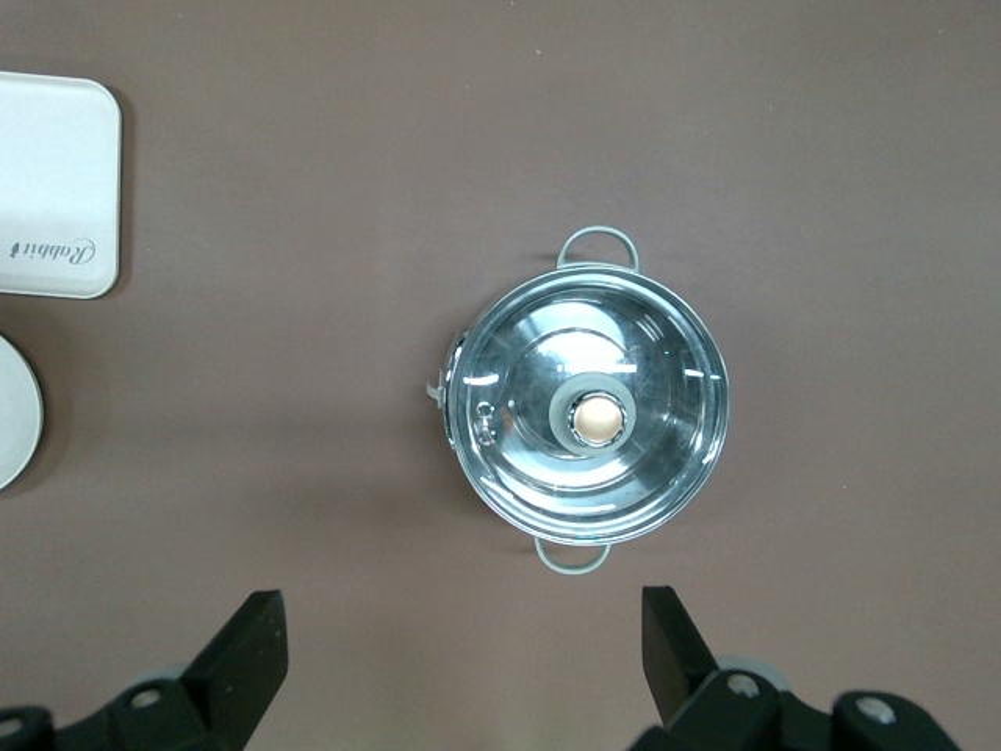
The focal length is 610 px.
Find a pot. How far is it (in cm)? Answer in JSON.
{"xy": [588, 406], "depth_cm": 47.9}
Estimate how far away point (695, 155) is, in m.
0.63
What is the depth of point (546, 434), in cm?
57.8
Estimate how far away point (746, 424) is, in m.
0.66
